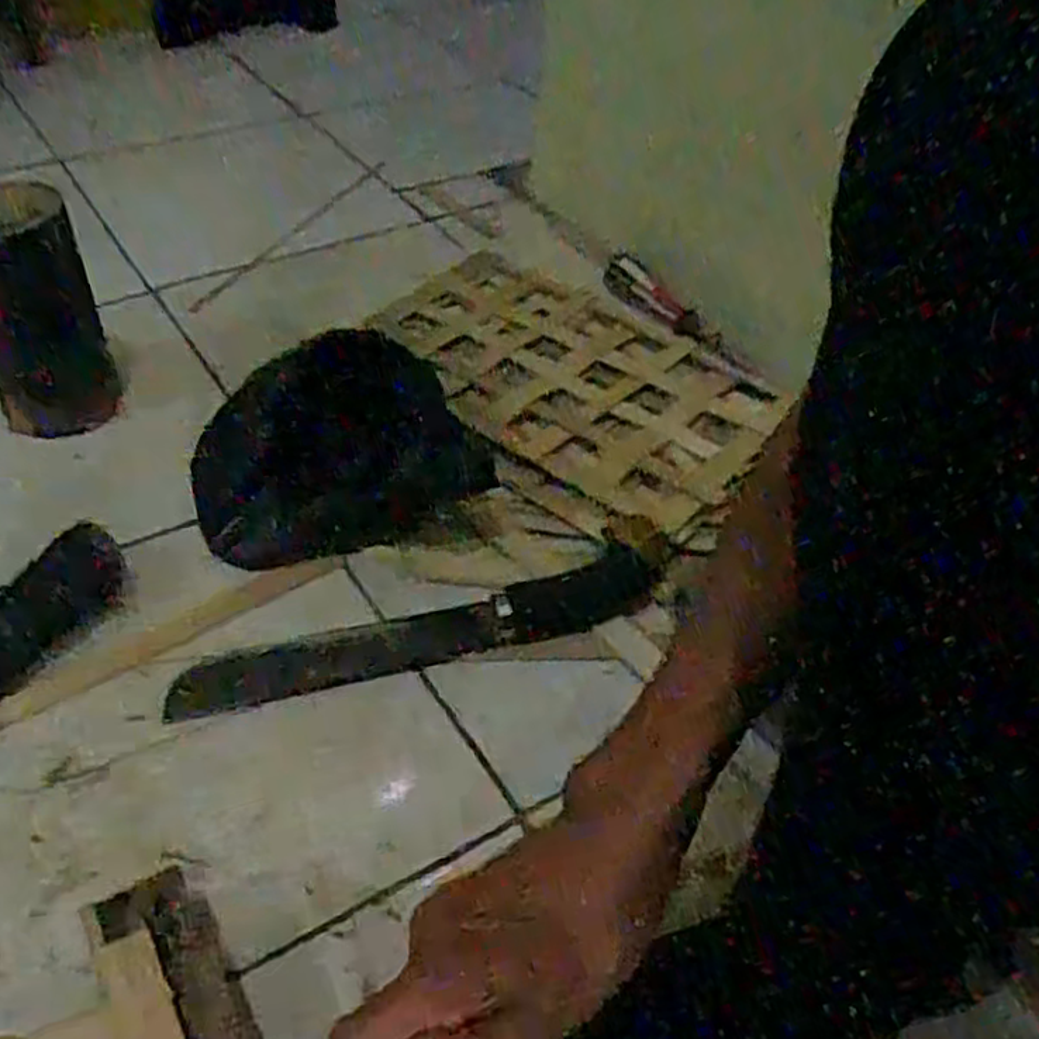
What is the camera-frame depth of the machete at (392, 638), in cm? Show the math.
Opposite edges: (164, 714), (662, 568)
Actual size across the view: about 32.3 cm
Size in the image = sqrt((662 - 164)^2 + (714 - 568)^2) = 519 px
Focal length: about 950 px
Depth = focal length * actual size / size in the image = 950 * 32.3 / 519 = 59.1 cm
